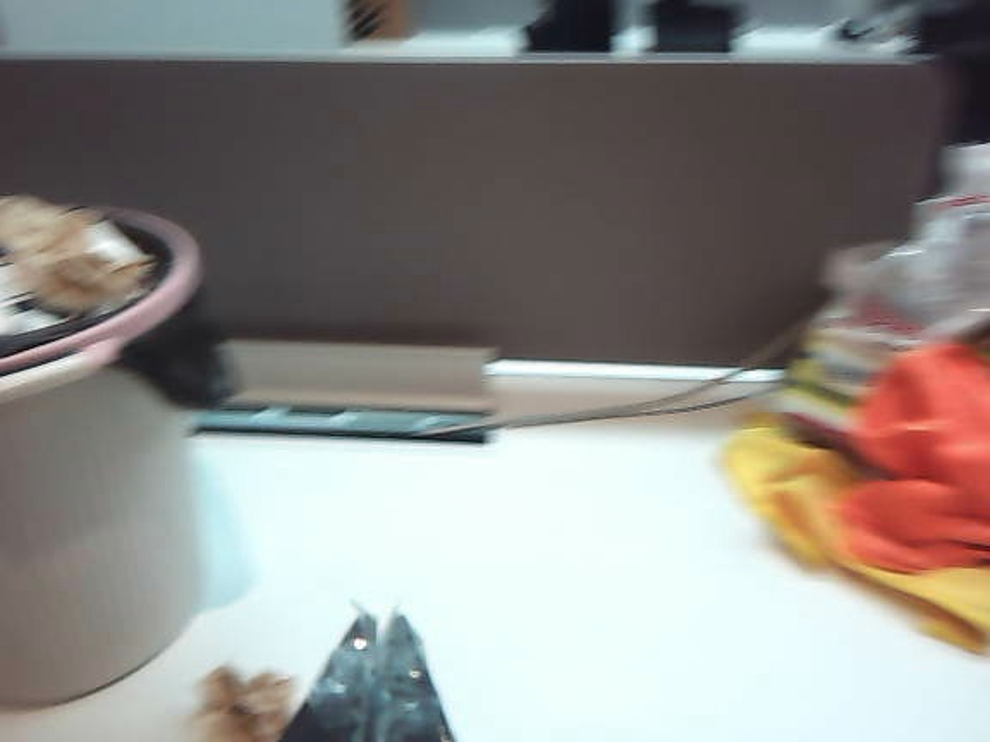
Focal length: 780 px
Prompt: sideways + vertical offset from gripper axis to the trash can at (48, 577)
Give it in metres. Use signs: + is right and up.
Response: (-0.224, -0.274)

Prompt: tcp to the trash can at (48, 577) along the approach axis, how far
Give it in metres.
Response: 0.240

